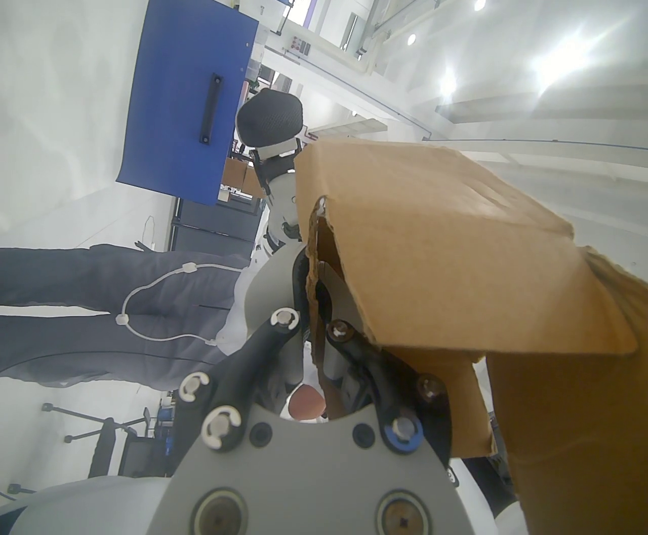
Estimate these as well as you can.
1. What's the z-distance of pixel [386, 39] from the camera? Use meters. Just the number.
4.765
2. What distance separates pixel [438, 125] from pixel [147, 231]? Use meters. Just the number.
5.963
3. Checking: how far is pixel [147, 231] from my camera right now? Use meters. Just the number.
2.890
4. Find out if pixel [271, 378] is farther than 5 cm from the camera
yep
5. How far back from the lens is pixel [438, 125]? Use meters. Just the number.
5.236
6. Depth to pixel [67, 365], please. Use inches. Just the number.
24.0
